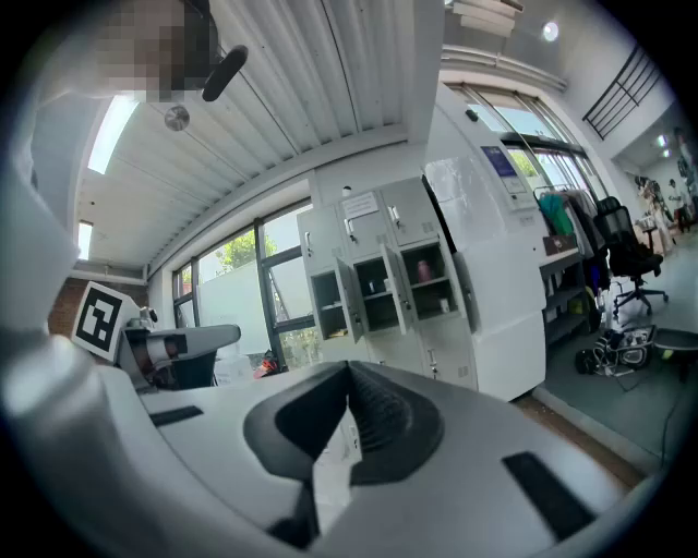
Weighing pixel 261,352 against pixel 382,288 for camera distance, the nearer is pixel 382,288.
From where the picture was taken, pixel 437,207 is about 95.2 cm away.
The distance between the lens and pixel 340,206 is 105.2 cm.
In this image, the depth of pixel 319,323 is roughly 100.0 cm.
